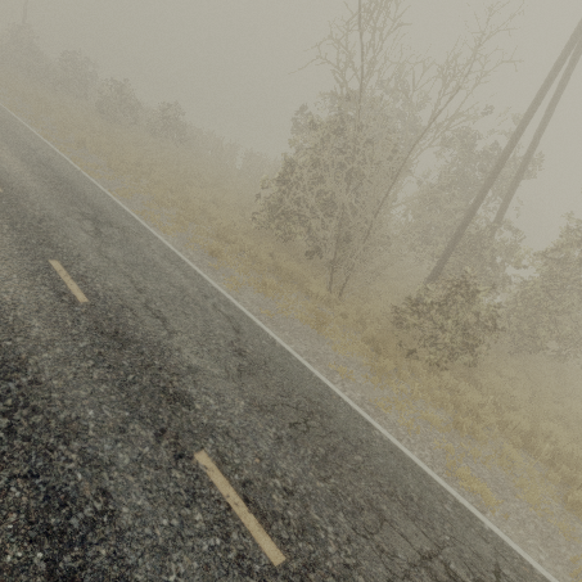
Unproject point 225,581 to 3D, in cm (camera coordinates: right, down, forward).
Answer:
(-69, 304, 405)

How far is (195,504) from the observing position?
15.5 feet

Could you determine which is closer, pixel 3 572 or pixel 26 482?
pixel 3 572

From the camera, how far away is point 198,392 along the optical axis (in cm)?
659

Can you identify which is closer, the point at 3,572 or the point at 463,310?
the point at 3,572

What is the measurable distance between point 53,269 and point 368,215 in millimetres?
8500

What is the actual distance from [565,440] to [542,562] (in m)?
4.41

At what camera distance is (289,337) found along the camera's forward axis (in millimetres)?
10028

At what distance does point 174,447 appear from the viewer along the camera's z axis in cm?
539

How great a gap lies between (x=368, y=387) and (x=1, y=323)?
23.5ft

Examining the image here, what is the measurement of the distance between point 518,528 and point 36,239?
1127cm

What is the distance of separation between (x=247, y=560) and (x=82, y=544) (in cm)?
173

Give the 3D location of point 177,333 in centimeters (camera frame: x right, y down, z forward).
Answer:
(-223, 85, 796)

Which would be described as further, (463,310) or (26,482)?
(463,310)

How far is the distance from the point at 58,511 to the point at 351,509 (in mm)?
3662

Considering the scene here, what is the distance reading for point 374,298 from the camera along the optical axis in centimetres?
1437

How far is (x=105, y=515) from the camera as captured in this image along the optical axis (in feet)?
13.9

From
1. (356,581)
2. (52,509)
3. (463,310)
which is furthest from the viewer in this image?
(463,310)

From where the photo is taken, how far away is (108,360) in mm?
6512

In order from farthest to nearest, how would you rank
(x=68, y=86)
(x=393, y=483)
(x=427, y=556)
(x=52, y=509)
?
(x=68, y=86), (x=393, y=483), (x=427, y=556), (x=52, y=509)

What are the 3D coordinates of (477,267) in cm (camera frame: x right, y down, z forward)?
(666, -77, 1507)

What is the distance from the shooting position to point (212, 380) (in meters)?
7.00

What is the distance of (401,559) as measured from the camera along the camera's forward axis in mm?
5076
